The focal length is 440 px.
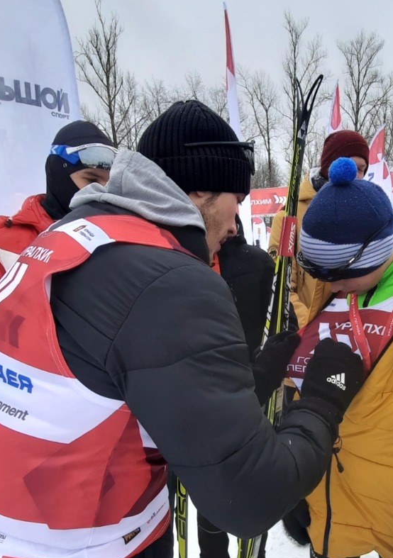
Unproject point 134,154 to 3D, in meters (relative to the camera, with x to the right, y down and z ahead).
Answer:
(-0.16, -0.32, 1.16)

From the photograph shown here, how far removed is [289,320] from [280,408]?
0.47m

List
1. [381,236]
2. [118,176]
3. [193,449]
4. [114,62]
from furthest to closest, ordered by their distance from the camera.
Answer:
1. [114,62]
2. [381,236]
3. [118,176]
4. [193,449]

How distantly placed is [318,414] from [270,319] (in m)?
0.89

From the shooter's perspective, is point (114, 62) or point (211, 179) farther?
point (114, 62)

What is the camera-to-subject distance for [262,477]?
89cm

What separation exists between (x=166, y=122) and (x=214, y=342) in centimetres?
89

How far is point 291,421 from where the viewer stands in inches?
45.6

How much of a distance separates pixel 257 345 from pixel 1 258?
130 centimetres

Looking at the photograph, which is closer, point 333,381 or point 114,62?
point 333,381

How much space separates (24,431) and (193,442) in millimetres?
345

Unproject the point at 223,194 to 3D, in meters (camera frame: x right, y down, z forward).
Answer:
(0.09, -0.28, 1.46)

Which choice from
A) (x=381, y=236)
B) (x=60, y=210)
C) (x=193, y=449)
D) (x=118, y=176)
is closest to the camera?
(x=193, y=449)

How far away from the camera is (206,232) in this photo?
140 cm

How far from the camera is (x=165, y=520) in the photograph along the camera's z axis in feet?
3.92

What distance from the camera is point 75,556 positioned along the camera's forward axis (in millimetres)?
961

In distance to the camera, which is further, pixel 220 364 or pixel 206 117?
pixel 206 117

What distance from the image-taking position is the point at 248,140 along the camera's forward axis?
169 centimetres

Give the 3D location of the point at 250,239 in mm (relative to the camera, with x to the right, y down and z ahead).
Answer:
(1984, -1451, 15898)

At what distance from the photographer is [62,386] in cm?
90

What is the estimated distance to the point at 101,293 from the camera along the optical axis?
90 cm

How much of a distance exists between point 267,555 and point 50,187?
2.62 m

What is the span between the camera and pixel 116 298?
889 millimetres
